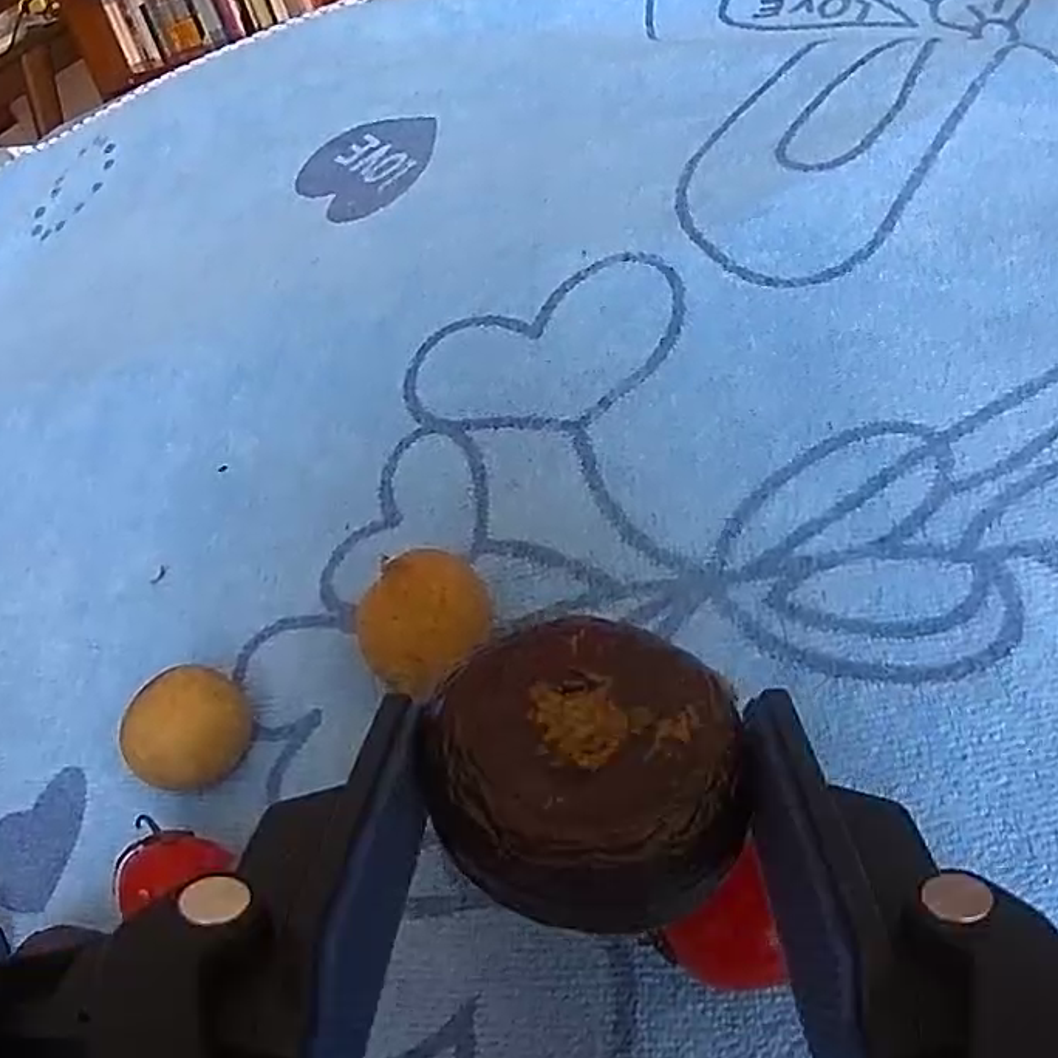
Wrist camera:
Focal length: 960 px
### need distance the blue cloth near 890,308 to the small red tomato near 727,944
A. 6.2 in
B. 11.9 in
A.

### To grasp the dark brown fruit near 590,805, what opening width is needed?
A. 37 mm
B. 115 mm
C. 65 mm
A.

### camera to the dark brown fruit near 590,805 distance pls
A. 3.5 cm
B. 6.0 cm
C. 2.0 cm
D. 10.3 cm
D.

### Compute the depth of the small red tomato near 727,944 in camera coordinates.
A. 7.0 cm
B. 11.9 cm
B.

